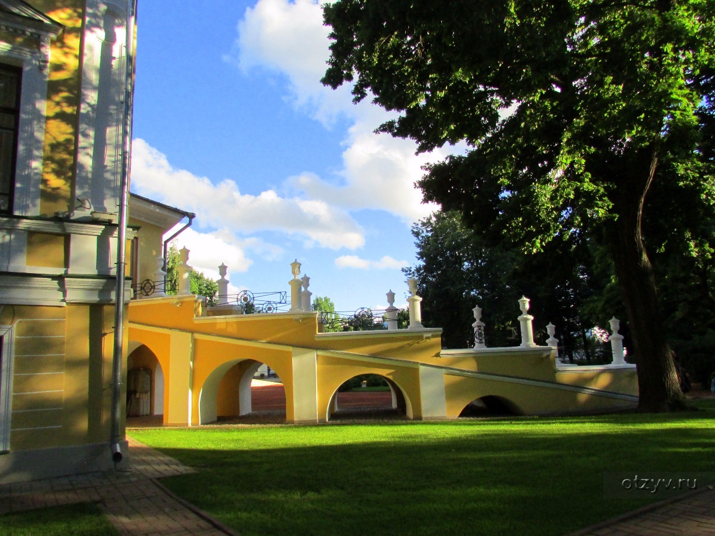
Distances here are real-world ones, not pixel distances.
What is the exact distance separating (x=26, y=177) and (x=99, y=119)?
4.82ft

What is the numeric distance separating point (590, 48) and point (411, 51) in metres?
3.97

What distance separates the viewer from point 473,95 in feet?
41.3

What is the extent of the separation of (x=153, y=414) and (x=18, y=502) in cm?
1372

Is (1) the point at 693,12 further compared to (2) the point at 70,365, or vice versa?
(1) the point at 693,12

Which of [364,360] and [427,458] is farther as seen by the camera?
[364,360]

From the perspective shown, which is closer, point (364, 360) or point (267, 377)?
point (364, 360)

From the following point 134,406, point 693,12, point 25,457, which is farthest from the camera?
point 134,406

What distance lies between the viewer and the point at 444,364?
628 inches

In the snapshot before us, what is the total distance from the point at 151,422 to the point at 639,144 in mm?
15232

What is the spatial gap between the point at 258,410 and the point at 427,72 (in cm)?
1641

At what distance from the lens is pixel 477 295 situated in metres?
35.8

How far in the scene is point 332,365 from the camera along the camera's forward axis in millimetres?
15594

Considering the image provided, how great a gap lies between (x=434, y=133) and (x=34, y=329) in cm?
975

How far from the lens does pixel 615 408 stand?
16703mm

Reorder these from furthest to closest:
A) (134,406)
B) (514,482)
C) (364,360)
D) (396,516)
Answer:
(134,406) > (364,360) > (514,482) > (396,516)

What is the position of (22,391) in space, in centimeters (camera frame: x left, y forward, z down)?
(465, 754, 172)

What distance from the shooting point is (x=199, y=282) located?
5975 centimetres

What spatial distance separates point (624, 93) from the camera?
1105cm

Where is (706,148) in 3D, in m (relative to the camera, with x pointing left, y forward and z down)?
(-9.20, 14.32, -3.14)

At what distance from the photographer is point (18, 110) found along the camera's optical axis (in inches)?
324

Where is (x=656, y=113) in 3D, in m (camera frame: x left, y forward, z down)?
(-6.04, 10.98, -3.13)

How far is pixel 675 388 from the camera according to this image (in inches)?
548
